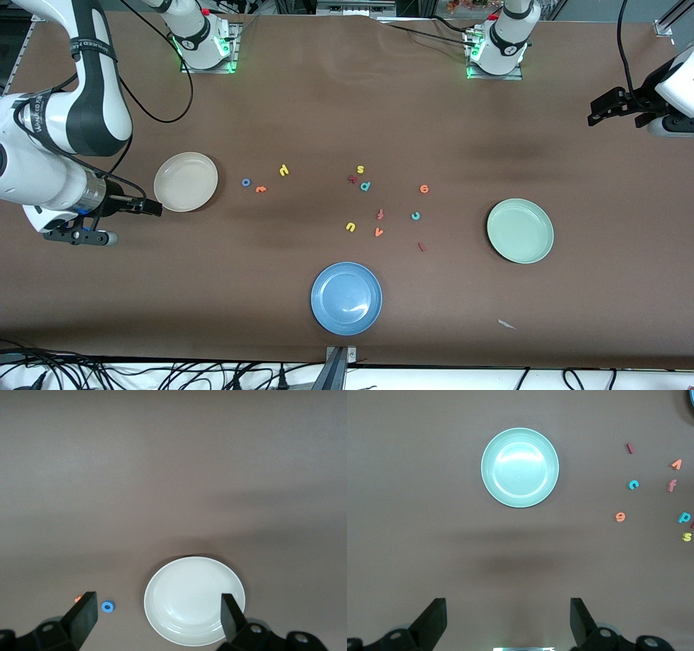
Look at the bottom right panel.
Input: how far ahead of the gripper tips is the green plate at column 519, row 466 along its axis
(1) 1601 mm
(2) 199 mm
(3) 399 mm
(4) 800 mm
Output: 3
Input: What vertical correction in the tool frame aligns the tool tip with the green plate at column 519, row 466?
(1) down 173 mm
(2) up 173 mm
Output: 2
